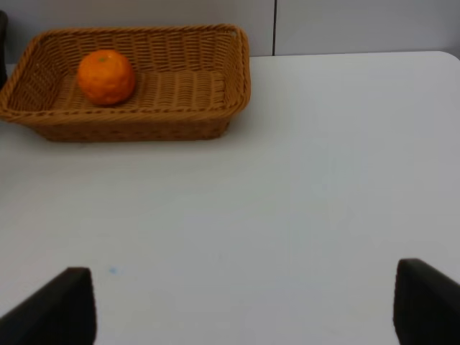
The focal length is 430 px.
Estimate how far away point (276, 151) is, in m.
0.537
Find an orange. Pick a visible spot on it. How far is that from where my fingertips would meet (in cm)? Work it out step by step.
Where the fingertips would meet: at (245, 286), depth ~ 12.0 cm
Orange: at (106, 75), depth ~ 55.8 cm
Forward = object depth - fingertip depth = 55.8 - 12.0 = 43.8 cm
Right of the fingertips ~ -16.0 cm
Down from the fingertips ~ -15.8 cm
Distance = sqrt(forward**2 + right**2 + down**2) = sqrt(43.8**2 + (-16.0)**2 + (-15.8)**2) = 49.2 cm
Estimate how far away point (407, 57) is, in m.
0.665
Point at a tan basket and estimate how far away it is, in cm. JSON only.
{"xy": [215, 125], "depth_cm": 51.6}
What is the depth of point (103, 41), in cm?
60.4
